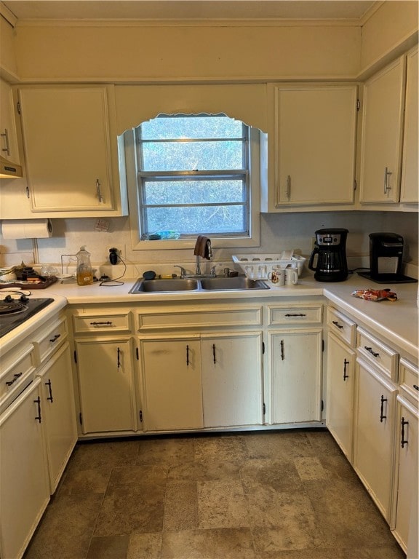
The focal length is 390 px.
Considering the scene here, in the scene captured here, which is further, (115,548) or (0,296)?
(0,296)

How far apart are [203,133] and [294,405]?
197cm

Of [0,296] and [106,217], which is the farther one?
[106,217]

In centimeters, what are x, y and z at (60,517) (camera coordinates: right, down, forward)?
(-71, 114, 189)

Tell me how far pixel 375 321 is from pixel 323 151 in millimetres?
1335

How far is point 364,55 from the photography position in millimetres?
2426

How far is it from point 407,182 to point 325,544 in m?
1.75

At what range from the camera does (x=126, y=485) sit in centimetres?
209

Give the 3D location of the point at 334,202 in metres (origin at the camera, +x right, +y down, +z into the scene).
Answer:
(0.83, -0.51, 2.62)

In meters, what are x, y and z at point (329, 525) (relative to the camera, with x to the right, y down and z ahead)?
(0.55, 1.12, 1.80)

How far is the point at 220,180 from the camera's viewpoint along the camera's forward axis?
291 cm

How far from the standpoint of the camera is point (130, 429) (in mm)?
2436

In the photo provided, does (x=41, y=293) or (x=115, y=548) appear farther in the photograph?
(x=41, y=293)

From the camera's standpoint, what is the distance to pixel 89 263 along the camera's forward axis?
275cm

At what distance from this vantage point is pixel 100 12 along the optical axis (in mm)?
2285

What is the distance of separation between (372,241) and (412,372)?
120cm

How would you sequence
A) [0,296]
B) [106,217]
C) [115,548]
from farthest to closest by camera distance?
[106,217], [0,296], [115,548]

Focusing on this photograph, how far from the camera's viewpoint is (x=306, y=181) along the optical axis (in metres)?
2.59

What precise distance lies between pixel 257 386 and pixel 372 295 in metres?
0.89

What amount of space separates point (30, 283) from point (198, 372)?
1198 millimetres

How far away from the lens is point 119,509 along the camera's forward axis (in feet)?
6.33

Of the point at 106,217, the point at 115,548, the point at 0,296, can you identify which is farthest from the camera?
the point at 106,217

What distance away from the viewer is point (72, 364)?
7.66 feet
